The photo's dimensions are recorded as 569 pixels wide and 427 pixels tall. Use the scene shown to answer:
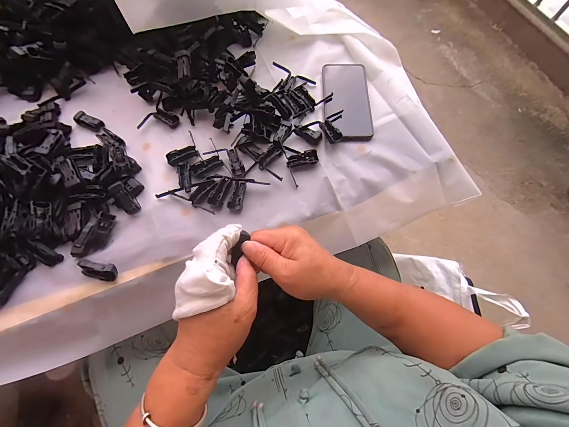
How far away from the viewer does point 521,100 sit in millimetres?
1218

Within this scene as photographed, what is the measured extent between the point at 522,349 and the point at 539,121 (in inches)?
54.55

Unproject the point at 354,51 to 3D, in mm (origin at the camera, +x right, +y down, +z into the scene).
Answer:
(131, -303, 507)

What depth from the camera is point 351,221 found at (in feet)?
1.300

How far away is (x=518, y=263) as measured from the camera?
0.910 meters

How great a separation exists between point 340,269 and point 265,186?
18.4 cm

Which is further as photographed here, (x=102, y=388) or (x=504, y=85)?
(x=504, y=85)

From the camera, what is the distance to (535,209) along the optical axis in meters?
1.005

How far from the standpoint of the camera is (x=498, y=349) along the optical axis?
25.7 centimetres

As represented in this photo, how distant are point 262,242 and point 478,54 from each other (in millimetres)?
1672

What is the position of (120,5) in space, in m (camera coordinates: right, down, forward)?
(-0.228, -0.289, 0.376)

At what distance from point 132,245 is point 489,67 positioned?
5.530 feet

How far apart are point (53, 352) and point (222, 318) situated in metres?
0.276

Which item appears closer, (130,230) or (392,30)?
(130,230)

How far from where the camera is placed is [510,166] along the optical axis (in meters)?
1.069

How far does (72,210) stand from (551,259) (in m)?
1.324

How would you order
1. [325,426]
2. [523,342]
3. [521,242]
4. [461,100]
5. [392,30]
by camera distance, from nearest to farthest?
[325,426] < [523,342] < [521,242] < [461,100] < [392,30]

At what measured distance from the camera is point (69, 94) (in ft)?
1.561

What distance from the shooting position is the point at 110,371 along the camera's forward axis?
373mm

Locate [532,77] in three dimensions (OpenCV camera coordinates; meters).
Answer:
(1.151, -0.631, 1.255)

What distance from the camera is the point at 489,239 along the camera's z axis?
952 millimetres

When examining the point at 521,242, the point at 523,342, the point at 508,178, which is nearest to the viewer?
the point at 523,342

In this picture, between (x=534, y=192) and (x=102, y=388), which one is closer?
(x=102, y=388)
